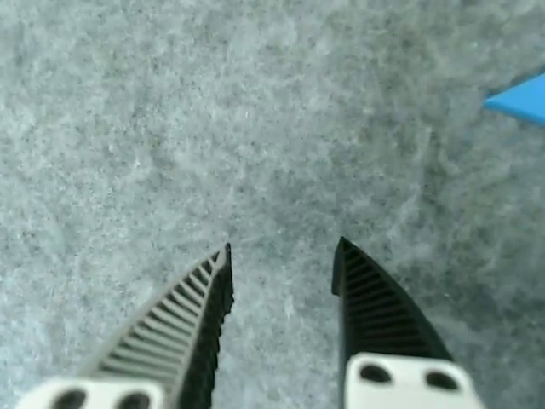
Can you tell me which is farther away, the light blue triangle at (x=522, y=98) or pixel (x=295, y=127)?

pixel (x=295, y=127)

